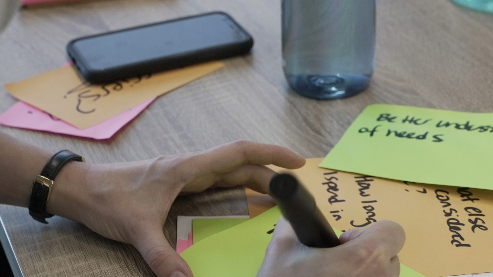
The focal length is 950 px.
real length of the phone case? 14 centimetres.
Say how far the phone case seen at (159, 61) is from the yellow sticky note seen at (449, 222). 29 centimetres.
From the camera, how far is the yellow sticky note seen at (449, 222)? 61 centimetres.
I need the length of the black smartphone. 14 centimetres.
